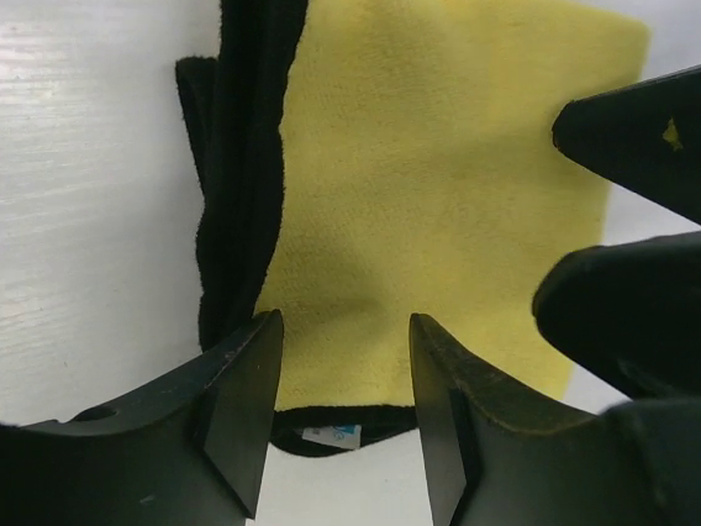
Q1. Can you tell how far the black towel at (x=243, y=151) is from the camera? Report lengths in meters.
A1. ~0.122 meters

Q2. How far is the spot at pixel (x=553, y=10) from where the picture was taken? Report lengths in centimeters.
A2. ~15.0 centimeters

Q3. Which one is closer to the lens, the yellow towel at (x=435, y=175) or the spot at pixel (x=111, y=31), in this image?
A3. the spot at pixel (x=111, y=31)

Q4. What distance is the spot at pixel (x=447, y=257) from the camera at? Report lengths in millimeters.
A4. ~170 millimeters

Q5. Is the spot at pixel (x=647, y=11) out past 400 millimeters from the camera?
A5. no

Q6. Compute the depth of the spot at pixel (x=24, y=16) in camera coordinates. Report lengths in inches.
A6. ~4.7 inches

